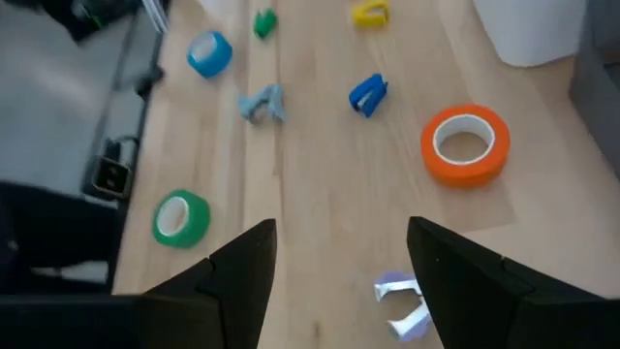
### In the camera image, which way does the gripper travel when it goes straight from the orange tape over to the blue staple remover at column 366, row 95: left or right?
Left

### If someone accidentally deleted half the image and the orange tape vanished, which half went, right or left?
Right

